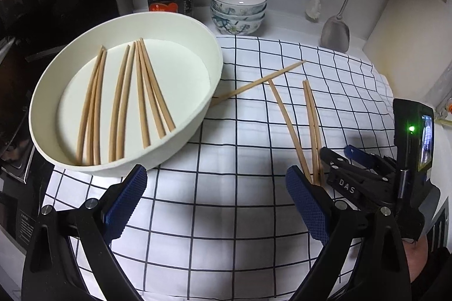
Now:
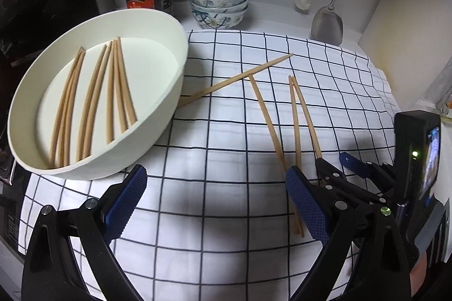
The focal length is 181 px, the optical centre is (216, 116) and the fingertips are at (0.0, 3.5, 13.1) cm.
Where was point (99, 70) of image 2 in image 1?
[126, 70]
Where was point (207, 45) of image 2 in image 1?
[228, 50]
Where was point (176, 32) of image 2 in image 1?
[205, 37]
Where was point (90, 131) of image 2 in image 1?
[122, 130]
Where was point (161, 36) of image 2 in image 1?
[188, 40]
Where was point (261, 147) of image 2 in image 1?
[283, 144]
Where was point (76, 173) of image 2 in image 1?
[109, 171]
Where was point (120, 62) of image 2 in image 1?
[147, 63]
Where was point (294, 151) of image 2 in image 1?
[310, 148]
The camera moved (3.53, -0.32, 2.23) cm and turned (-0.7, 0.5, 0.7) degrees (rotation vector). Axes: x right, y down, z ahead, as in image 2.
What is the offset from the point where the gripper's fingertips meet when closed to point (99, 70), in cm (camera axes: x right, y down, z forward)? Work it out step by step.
In image 1: (126, 70)
Lens distortion: too large to triangulate
Estimated depth ≈ 24.2 cm
Right of the camera ≈ -18.8 cm
Down from the camera ≈ -7.4 cm
Offset = (right, down, depth) - fingertips = (-18.8, -7.4, 24.2) - (0.0, 3.5, 13.1) = (-18.8, -10.9, 11.1) cm
Would the fingertips close on that exact spot? no
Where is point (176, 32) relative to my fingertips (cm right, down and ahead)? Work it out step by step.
In image 1: (205, 37)
Lens distortion: too large to triangulate
Estimated depth ≈ 22.3 cm
Right of the camera ≈ -5.5 cm
Down from the camera ≈ -11.4 cm
Offset = (right, down, depth) - fingertips = (-5.5, -11.4, 22.3) - (0.0, 3.5, 13.1) = (-5.5, -14.9, 9.2) cm
Would the fingertips close on that exact spot? no
